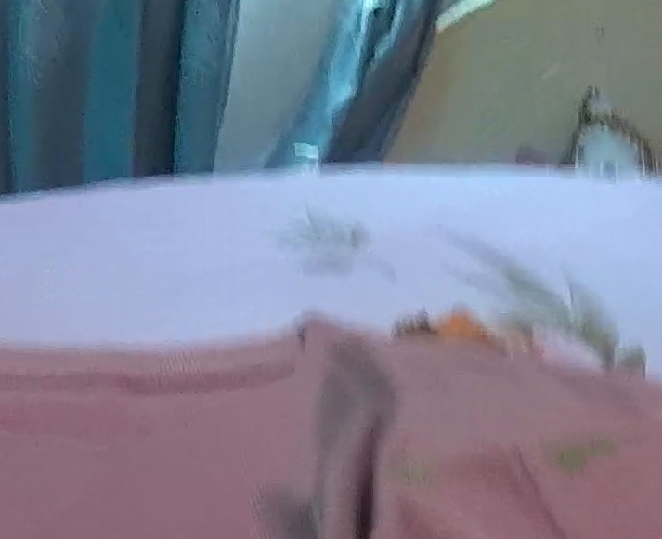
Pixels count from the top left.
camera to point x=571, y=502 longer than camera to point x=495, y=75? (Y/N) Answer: N.
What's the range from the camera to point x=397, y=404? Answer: Around 9.7 inches.
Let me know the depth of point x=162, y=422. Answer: Around 9.1 inches.
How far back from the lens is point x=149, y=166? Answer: Around 46.4 inches.
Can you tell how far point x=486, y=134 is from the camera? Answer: Around 55.0 inches.
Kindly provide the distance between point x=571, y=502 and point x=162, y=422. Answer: Around 5.6 inches.
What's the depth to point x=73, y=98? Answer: Around 44.3 inches.
